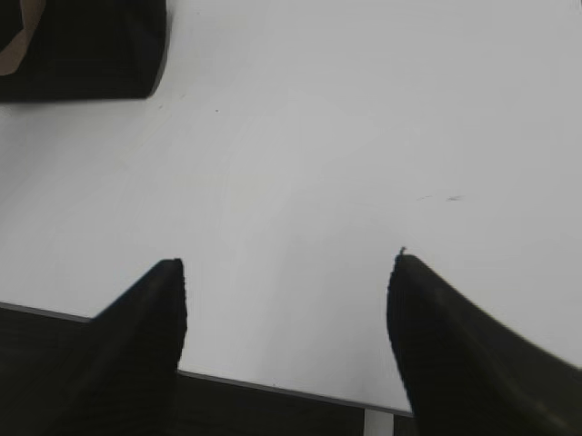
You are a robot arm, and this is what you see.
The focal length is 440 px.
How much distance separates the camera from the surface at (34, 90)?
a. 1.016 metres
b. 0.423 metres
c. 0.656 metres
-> b.
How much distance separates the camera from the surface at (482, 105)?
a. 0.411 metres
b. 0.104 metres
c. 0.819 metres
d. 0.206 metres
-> a.
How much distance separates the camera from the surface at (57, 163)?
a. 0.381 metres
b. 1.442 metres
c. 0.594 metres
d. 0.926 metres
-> a.
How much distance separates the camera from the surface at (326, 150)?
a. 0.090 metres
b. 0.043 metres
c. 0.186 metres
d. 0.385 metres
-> d.
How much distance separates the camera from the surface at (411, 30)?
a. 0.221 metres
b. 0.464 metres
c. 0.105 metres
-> b.
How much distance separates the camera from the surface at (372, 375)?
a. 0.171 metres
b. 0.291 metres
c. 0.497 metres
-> b.
